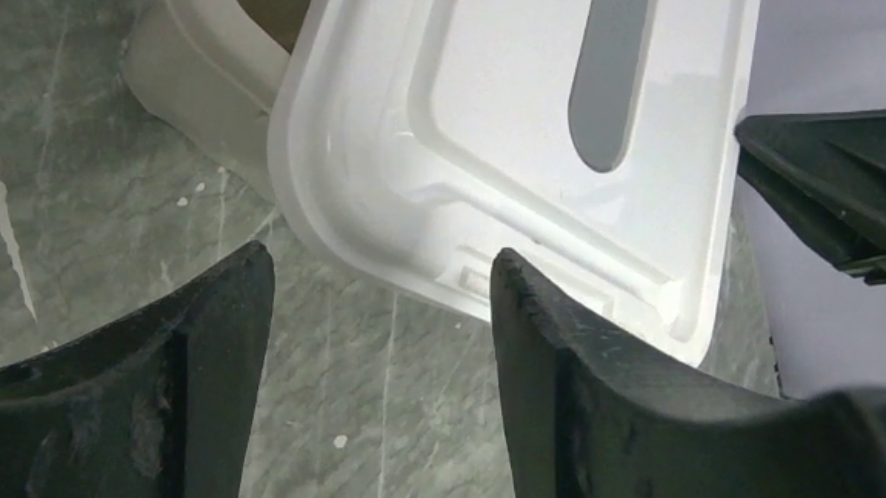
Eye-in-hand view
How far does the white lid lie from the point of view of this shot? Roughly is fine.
19 cm

